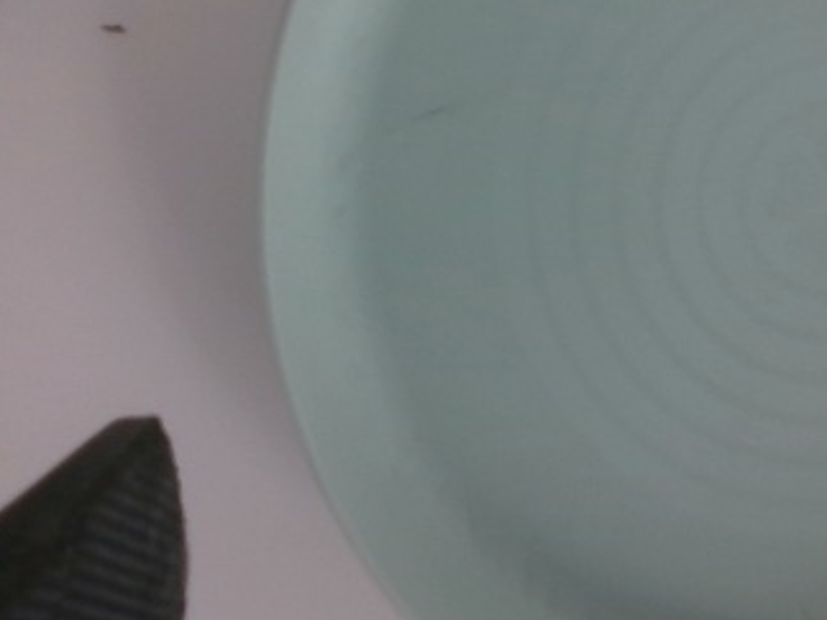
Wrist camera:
[request] remaining TCP advance to the green bowl at (784, 180)? Tell me briefly.
[reply] Approx. 80 millimeters.
[request] left/right + up/down from the tool axis to the green bowl at (784, 180)
Answer in a sentence.
[reply] Shift it 43 millimeters right and 3 millimeters up.
